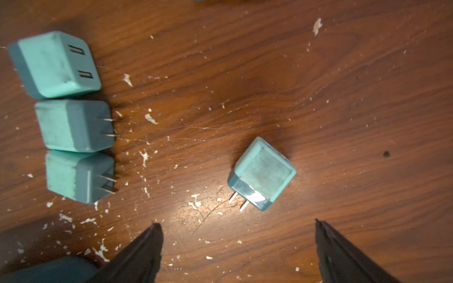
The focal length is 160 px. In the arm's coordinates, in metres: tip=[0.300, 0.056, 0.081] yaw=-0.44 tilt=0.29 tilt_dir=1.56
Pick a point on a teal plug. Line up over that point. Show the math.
Teal plug: at (51, 57)
Going straight down, the gripper lands at: (238, 195)
Offset right in the picture ≈ -0.147 m
Offset up in the picture ≈ 0.103 m
Picture right, in the arm's axes = (cos(yaw), sin(yaw)) = (cos(-0.44), sin(-0.44)) = (0.905, -0.426)
Picture up, in the arm's axes = (-sin(yaw), cos(yaw)) = (0.426, 0.905)
Move = offset right × picture right + offset up × picture up = -0.147 × (0.905, -0.426) + 0.103 × (0.426, 0.905) = (-0.089, 0.156) m
Target = tip + move = (0.300, 0.056) + (-0.089, 0.156) = (0.211, 0.212) m
Length of the move = √((-0.089)² + 0.156²) = 0.180 m
Lined up already (within 0.02 m)? 0.180 ≥ 0.02, so no
